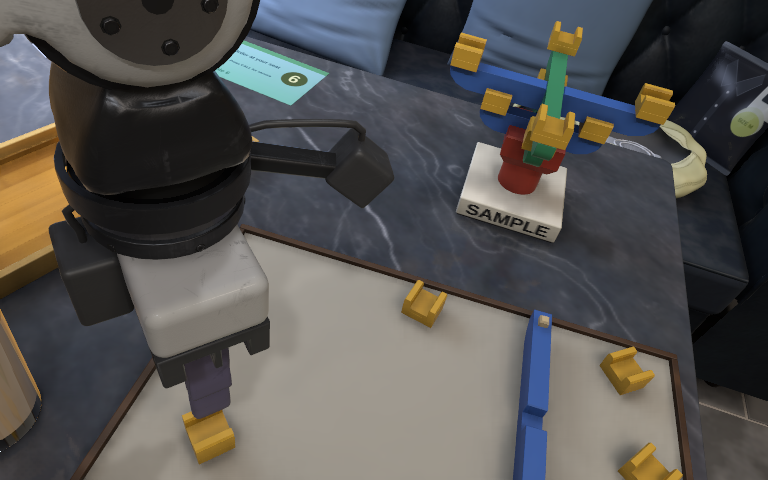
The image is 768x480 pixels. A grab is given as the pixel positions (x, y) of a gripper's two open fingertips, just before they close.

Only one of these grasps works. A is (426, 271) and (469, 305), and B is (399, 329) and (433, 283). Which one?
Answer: B

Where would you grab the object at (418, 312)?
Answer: [[397, 294], [449, 321]]

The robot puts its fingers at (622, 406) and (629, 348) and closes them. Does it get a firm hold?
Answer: Yes

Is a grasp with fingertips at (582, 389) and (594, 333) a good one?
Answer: No

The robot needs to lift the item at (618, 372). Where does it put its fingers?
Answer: [[601, 381], [645, 367]]

